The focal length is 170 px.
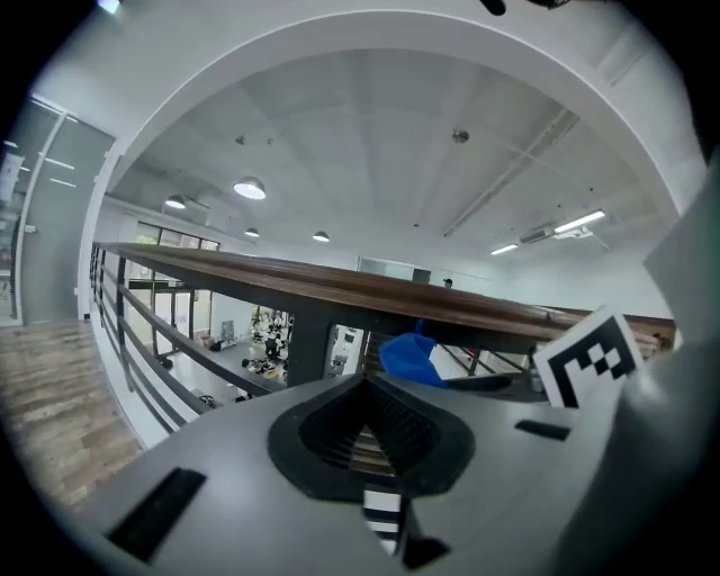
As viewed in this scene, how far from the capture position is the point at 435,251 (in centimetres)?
598.8

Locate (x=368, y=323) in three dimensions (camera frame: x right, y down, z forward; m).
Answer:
(0.007, 0.048, 0.232)

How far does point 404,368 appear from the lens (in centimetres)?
19.9

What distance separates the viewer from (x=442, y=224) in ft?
17.512

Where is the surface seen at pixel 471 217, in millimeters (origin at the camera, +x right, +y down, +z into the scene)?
(3093, -2047, 4148)

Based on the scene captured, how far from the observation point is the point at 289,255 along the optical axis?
22.437 ft

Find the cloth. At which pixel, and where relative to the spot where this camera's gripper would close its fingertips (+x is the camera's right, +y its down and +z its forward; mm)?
[410,358], offset (51, 34, 92)

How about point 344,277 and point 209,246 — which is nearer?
point 344,277

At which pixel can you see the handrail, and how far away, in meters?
[338, 287], 0.228 meters

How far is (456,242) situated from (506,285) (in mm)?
2678

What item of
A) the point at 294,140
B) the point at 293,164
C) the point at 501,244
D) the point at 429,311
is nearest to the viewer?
the point at 429,311

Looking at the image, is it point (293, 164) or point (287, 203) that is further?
point (287, 203)

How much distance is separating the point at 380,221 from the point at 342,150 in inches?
134.97

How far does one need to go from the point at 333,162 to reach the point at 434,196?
264.6 cm

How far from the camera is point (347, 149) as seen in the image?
9.350 feet

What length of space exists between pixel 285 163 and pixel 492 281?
768.7 cm

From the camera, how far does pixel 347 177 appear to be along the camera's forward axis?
12.578 ft

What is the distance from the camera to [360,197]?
4754 millimetres

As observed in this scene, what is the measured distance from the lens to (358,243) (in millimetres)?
6410
